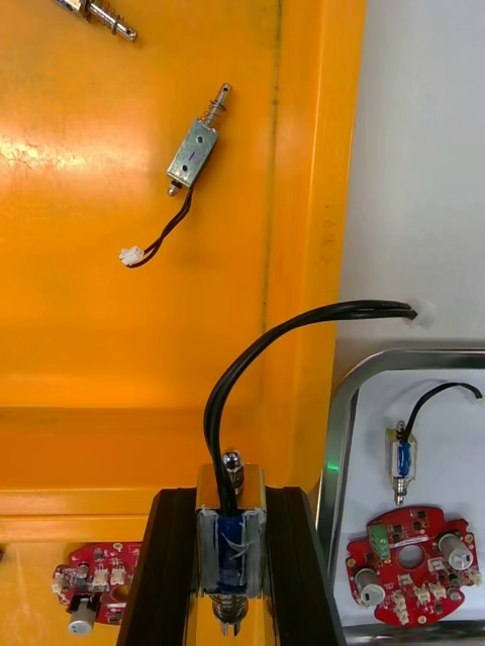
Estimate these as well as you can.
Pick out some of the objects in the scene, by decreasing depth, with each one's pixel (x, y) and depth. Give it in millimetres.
1. red circuit board: [427, 593], 275 mm
2. red circuit board: [107, 570], 256 mm
3. orange plastic tray: [108, 371], 235 mm
4. silver metal tray: [344, 403], 217 mm

